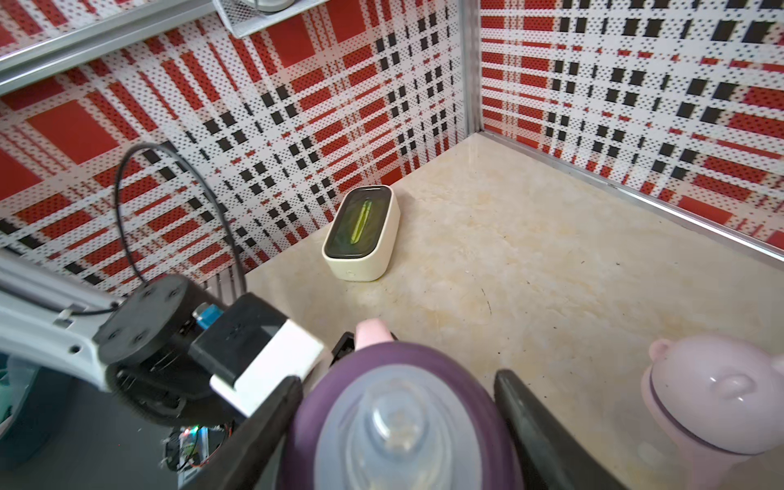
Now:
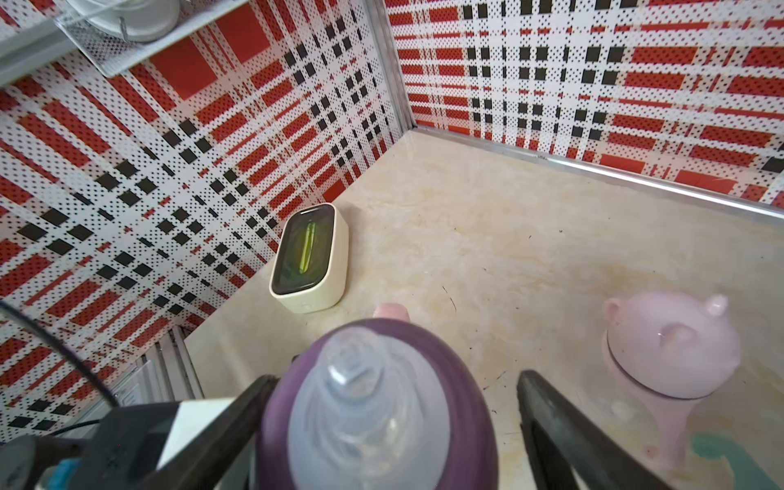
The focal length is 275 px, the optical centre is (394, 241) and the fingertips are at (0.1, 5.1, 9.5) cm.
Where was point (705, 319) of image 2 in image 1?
[770, 375]
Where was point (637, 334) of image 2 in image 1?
[687, 374]
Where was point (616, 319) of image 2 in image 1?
[665, 355]
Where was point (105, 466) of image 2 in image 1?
[229, 332]
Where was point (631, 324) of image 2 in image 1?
[682, 363]
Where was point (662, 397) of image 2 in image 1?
[704, 446]
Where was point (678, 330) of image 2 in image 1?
[736, 378]
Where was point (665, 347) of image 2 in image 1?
[717, 393]
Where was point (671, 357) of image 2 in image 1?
[723, 404]
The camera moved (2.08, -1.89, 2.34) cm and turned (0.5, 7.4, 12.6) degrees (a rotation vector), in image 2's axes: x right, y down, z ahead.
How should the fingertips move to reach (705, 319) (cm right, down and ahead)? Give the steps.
Match in image 1: (770, 375)
Lens distortion: small, but non-square pixels can throw off triangulation
Estimated depth ≈ 17.9 cm
Right of the camera ≈ 20.3 cm
Down from the camera ≈ 4.8 cm
From the fingertips = (right, down, depth) − fingertips = (20.3, 4.8, 17.9) − (0.1, 5.1, 9.5) = (20.2, -0.3, 8.4) cm
Would closing now pinch that exact spot? no
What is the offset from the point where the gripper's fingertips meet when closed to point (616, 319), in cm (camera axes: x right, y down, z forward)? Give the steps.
Match in image 1: (665, 355)
Lens distortion: small, but non-square pixels can throw off triangulation
Estimated depth ≈ 22.5 cm
Right of the camera ≈ 18.2 cm
Down from the camera ≈ 6.0 cm
From the fingertips = (right, down, depth) − fingertips = (18.2, 6.0, 22.5) − (0.1, 5.1, 9.5) = (18.1, 0.9, 13.0) cm
Would closing now pinch that exact spot? no
